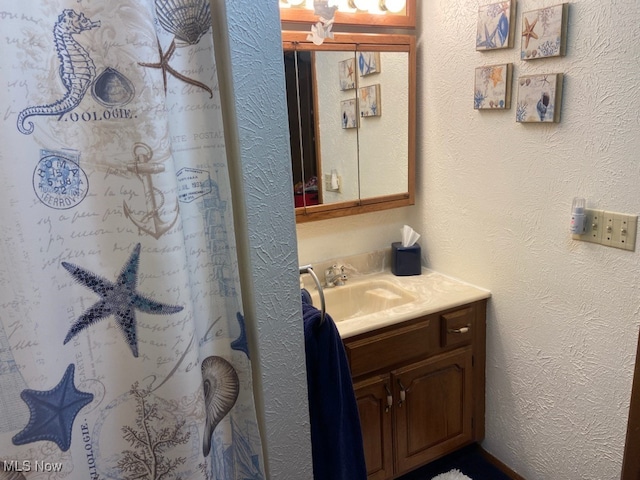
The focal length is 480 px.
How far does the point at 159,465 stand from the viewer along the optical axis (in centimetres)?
90

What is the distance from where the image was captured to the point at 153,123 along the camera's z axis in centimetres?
81

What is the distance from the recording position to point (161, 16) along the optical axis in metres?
0.83

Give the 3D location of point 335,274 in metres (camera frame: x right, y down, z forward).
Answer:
(0.07, 0.15, 2.13)

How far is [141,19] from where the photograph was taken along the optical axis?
2.57 ft

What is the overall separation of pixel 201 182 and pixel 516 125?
1295 millimetres

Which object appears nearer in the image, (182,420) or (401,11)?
(182,420)

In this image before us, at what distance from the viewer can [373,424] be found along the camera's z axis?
1.85 m

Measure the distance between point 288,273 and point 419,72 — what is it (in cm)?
149

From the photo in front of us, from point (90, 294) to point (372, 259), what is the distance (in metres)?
1.60

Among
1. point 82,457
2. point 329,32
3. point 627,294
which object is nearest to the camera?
point 82,457

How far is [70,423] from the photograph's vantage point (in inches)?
32.4

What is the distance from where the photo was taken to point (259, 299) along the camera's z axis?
98 cm

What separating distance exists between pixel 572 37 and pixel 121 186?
144 centimetres

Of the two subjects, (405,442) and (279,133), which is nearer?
(279,133)

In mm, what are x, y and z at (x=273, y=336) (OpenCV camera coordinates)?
(-97, 201, 1007)

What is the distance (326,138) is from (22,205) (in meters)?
1.42

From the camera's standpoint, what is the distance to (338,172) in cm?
209

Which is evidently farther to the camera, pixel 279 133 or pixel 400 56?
pixel 400 56

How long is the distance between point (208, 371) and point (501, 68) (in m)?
1.46

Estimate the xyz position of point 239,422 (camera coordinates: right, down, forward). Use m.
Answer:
(-0.17, 0.38, 1.01)

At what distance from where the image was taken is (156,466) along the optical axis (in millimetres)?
901

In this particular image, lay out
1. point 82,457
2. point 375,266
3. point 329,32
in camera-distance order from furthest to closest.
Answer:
point 375,266, point 329,32, point 82,457
